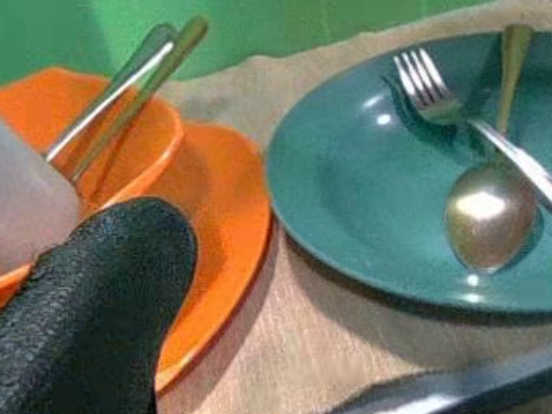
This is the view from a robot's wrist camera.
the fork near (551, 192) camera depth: 0.29 metres
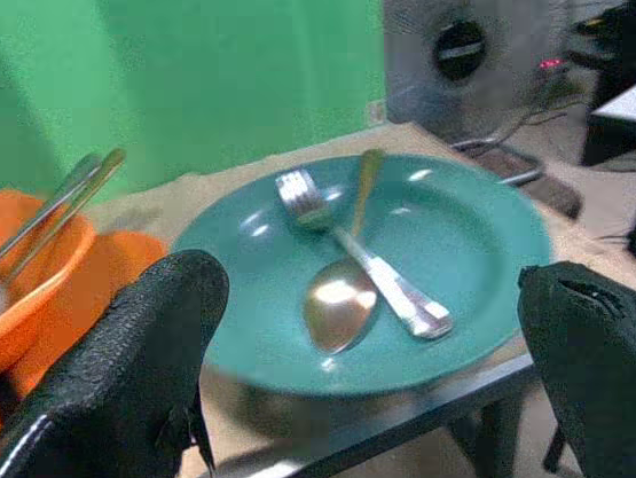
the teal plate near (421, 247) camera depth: 0.30 metres
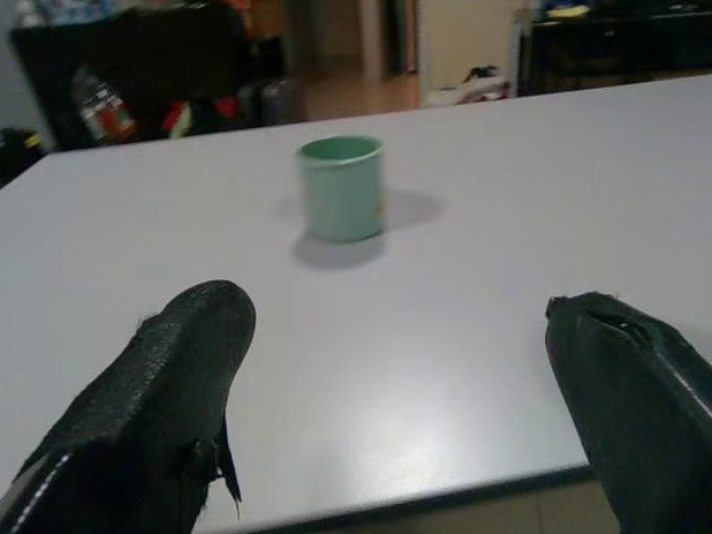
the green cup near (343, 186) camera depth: 0.36 metres
